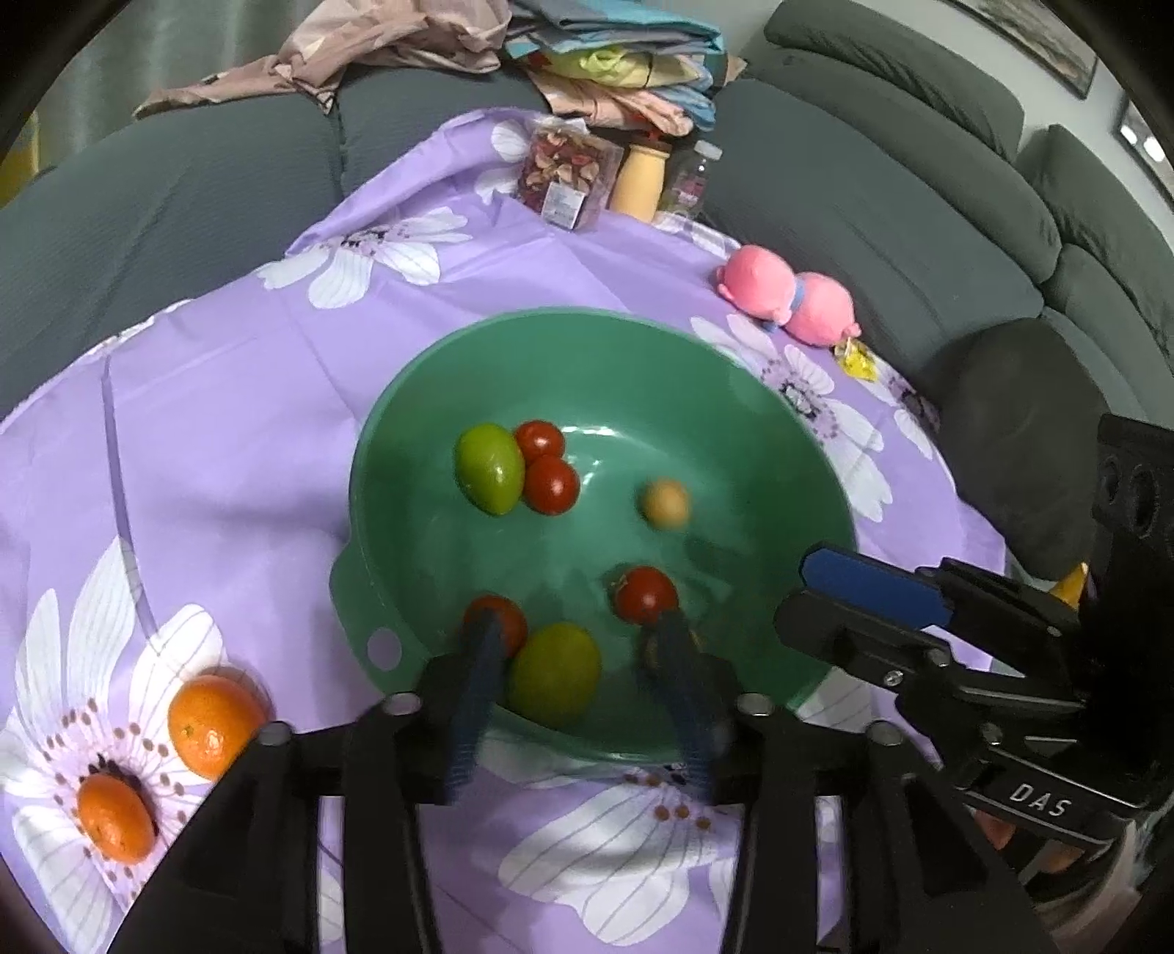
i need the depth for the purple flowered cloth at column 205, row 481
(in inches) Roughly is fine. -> Approximately 7 in.
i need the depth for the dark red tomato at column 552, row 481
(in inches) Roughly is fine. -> Approximately 9 in.
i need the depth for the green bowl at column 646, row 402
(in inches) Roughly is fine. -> Approximately 10 in.
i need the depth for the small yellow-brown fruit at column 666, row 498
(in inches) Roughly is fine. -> Approximately 9 in.
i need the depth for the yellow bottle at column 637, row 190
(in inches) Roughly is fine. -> Approximately 21 in.
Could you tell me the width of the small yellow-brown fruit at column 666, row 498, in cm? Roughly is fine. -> Approximately 3 cm.
